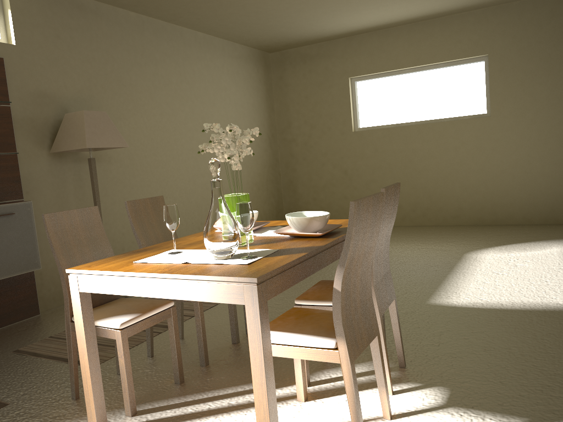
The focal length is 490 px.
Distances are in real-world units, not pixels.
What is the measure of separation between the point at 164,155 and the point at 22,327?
259 centimetres

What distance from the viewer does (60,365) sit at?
3.15 m

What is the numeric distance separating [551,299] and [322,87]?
17.1 feet

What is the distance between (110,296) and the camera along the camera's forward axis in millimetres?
2793

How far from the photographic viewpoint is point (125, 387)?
7.83ft

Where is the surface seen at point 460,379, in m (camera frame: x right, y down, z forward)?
(0.91, 0.86, 2.48)

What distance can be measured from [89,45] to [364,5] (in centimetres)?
328

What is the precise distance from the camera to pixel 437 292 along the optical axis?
399cm

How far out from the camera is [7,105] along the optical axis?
13.7ft

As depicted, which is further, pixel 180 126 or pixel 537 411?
pixel 180 126

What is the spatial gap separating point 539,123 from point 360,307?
5668 mm

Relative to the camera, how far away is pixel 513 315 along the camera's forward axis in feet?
10.9

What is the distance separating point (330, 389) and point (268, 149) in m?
5.96

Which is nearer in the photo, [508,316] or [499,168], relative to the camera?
[508,316]

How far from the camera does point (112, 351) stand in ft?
10.8

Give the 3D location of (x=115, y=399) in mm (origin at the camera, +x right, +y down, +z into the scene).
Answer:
(-882, 1005, 2596)

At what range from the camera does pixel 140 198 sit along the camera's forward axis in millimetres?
5544

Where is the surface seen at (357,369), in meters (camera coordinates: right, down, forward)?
(0.42, 0.88, 2.70)

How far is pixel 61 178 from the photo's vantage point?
465 centimetres

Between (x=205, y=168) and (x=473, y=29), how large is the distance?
13.6 ft

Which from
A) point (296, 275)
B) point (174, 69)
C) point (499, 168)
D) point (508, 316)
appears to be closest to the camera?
point (296, 275)

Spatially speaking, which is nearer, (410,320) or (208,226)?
(208,226)

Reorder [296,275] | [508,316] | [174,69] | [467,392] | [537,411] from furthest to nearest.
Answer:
[174,69] > [508,316] > [467,392] > [537,411] > [296,275]
